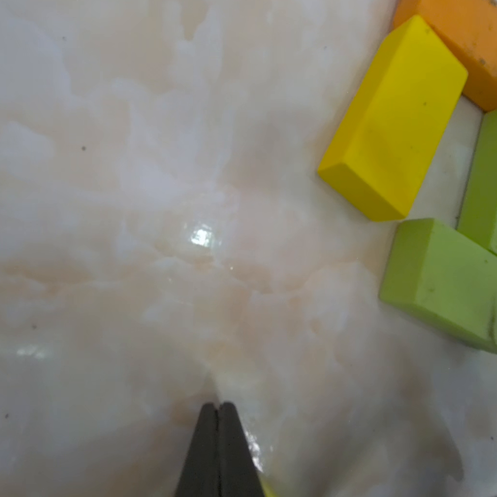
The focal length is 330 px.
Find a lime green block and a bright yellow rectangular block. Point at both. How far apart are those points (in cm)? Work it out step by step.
Lime green block: at (448, 280), depth: about 11.1 cm
Bright yellow rectangular block: at (387, 137), depth: about 10.4 cm
Offset across the image: about 5.0 cm
Depth offset = 11.1 - 10.4 = 0.7 cm
Straight-line distance = sqrt(offset across the image^2 + depth offset^2) = sqrt(5.0^2 + 0.7^2) = 5.0 cm
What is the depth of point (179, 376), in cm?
9.5
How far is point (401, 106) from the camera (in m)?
0.106
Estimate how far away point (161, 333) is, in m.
0.094
